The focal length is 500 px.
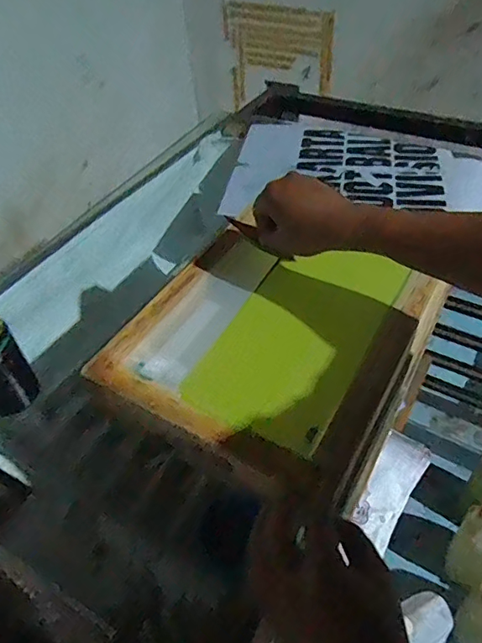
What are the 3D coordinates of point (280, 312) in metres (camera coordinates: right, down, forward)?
(0.041, -0.009, 0.517)

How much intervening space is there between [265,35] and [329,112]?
109.2 cm

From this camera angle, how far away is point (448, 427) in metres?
1.459

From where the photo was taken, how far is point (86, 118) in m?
1.883

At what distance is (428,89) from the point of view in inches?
72.62

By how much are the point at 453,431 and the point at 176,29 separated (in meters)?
1.829

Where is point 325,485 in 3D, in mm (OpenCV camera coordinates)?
(65, 126, 388)

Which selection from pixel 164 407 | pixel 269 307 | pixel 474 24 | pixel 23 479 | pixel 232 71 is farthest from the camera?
pixel 232 71

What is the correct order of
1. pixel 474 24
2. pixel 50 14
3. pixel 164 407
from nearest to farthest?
1. pixel 164 407
2. pixel 474 24
3. pixel 50 14

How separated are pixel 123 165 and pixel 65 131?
0.241 metres

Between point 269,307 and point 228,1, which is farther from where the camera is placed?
point 228,1

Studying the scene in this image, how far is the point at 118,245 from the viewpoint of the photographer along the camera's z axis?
0.831 metres

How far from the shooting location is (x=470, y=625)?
1.170 meters

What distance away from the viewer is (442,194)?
0.775 metres

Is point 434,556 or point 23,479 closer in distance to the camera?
point 23,479

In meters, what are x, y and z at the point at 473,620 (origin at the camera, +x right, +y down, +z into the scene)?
(0.541, 0.697, 1.172)

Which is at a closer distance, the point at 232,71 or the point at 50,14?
the point at 50,14

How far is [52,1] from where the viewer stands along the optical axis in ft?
6.065

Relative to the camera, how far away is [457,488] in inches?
58.20

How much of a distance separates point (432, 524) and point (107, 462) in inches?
41.15

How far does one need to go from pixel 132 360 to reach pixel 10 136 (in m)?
1.618

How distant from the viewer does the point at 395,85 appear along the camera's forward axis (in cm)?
187.4

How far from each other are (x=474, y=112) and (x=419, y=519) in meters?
1.458
